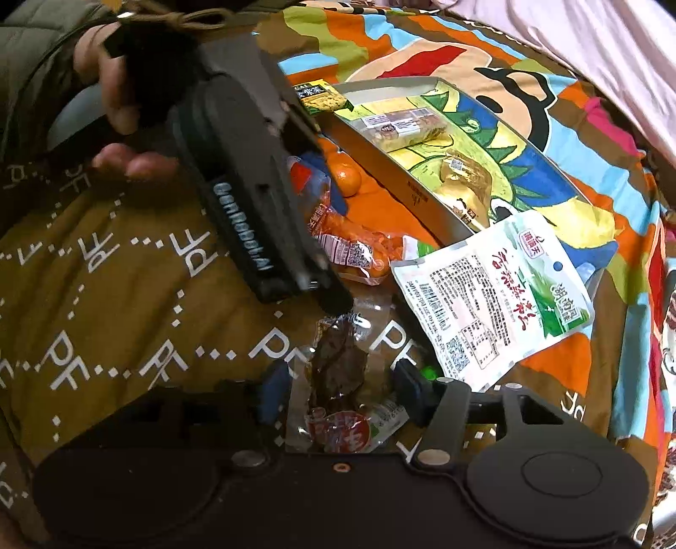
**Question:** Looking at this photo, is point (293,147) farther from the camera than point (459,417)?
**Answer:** Yes

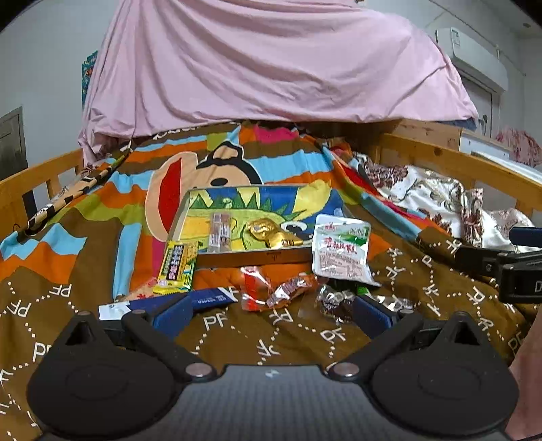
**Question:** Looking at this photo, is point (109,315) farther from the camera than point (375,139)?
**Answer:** No

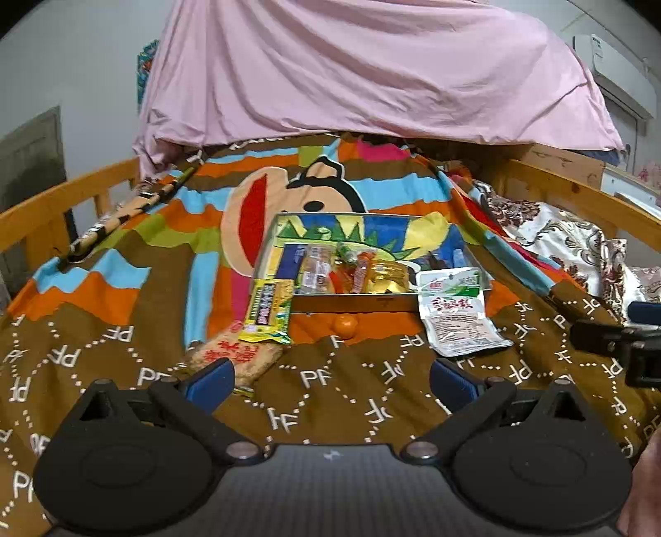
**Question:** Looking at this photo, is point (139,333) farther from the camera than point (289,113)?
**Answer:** No

